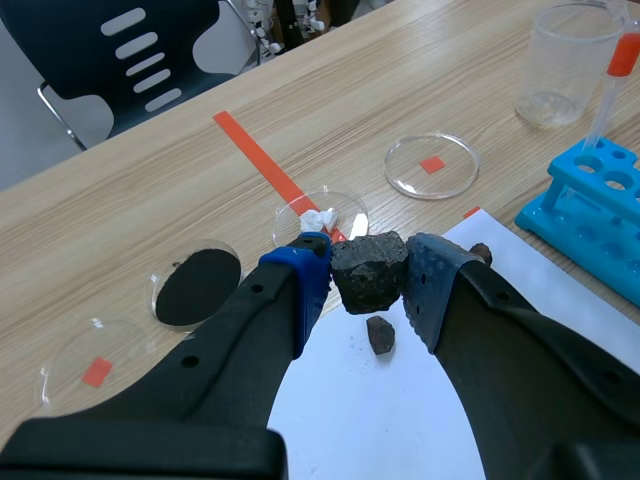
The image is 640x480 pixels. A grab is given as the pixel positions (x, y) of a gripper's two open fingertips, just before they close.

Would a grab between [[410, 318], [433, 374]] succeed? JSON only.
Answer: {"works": false, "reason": "misses"}

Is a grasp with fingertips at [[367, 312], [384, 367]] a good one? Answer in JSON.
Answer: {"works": true}

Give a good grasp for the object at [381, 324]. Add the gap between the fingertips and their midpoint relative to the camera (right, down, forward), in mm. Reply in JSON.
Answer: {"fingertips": [[355, 340], [409, 335]], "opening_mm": 41, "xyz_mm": [44, 68, 296]}

